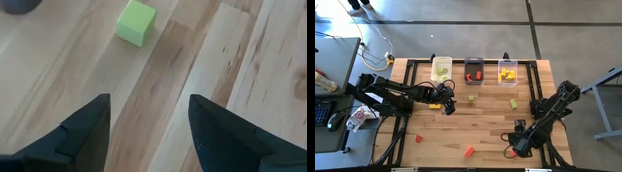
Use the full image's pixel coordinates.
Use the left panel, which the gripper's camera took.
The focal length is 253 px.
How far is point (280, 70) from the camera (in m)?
0.255
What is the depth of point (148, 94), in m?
0.240
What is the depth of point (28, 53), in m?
0.251
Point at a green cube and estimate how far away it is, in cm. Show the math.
Location: (136, 21)
Endpoints: (126, 40), (143, 4)
Size in the image = sqrt((143 - 126)**2 + (40 - 4)**2) = 40 px
Actual size ~ 4.0 cm
Depth = focal length * actual size / size in the image = 253 * 4.0 / 40 = 25.3 cm
